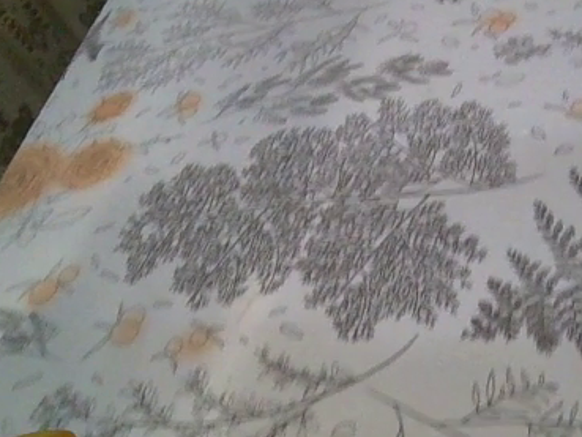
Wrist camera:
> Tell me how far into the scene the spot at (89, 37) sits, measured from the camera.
37.4 cm
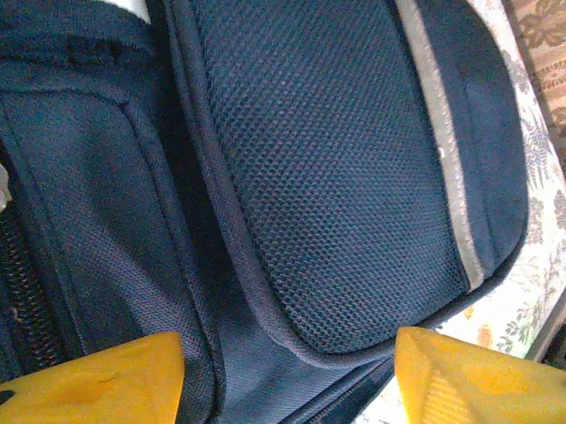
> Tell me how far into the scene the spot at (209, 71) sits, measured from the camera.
9.7 cm
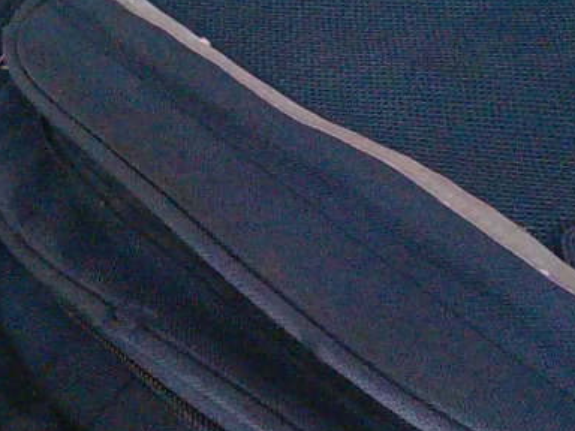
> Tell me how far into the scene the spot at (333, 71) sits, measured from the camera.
17.6 cm
